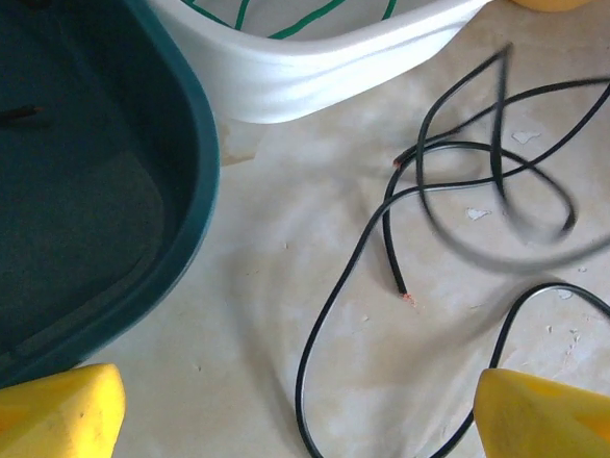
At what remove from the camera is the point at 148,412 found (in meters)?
0.141

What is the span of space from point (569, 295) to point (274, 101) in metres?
0.159

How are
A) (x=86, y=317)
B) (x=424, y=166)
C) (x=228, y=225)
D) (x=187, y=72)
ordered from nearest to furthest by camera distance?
(x=187, y=72) → (x=86, y=317) → (x=228, y=225) → (x=424, y=166)

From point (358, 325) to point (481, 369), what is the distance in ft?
0.186

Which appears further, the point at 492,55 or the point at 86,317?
the point at 492,55

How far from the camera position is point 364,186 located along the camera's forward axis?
0.182m

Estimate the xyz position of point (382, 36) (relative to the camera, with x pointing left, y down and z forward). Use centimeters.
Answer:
(-2.3, -5.7, 12.4)

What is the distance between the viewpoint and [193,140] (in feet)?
0.346

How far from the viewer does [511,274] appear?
18.6 cm

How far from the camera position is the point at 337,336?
16.2 centimetres

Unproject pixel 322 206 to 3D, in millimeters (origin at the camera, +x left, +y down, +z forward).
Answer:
(-7, -9, 175)

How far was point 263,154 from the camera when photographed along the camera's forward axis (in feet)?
0.575

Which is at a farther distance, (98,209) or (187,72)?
(98,209)

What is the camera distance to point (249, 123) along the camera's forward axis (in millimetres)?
178

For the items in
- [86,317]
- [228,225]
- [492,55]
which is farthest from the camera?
[492,55]

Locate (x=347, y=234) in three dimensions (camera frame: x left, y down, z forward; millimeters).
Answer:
(-18, 2, 174)

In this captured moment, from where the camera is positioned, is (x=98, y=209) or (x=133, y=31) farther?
(x=98, y=209)

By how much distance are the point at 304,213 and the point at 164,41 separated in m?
0.087

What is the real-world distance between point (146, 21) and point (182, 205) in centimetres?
6.3

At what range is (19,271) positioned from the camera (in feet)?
0.462

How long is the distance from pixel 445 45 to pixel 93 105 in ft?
0.530

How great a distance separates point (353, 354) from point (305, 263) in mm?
41

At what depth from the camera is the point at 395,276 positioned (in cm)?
17.3
